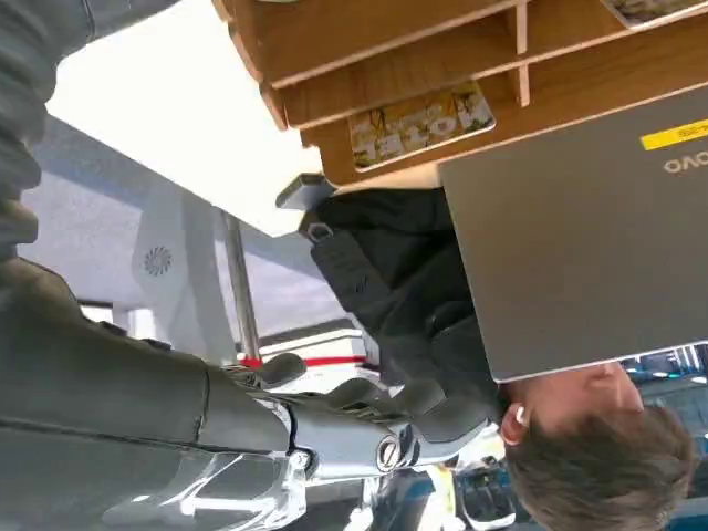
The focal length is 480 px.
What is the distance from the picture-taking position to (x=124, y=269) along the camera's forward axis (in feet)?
10.197

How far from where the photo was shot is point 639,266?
1.011 ft

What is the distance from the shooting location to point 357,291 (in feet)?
2.041

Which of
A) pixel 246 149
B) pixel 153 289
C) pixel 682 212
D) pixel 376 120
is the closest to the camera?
pixel 376 120

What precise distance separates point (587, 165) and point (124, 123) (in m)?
0.361

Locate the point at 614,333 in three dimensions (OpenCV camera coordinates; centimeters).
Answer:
(16.4, 4.3, 29.7)

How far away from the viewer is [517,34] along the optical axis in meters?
0.183

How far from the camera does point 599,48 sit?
8.32 inches

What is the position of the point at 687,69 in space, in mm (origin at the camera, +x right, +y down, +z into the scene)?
(140, -82, 197)

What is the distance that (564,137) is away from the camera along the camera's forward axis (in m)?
0.358

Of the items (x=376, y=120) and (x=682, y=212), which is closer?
(x=376, y=120)

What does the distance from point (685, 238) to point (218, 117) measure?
0.366 m

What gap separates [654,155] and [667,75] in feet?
0.513

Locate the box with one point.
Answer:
(379, 56)

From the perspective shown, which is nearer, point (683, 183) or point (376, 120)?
point (376, 120)

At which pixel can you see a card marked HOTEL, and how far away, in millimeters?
[422,124], 186 millimeters

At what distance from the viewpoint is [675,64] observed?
0.654ft

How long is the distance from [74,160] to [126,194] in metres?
0.346

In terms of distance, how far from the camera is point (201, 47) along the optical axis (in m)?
0.341
